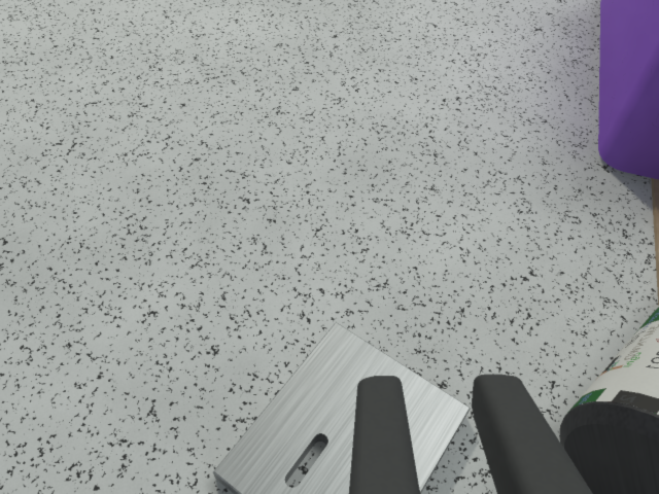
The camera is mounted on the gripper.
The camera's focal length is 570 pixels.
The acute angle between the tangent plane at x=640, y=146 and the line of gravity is 0°.
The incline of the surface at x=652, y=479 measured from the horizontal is 90°.
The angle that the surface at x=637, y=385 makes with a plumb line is 40°.
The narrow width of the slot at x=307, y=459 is 0.2 inches.
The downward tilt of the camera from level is 52°.
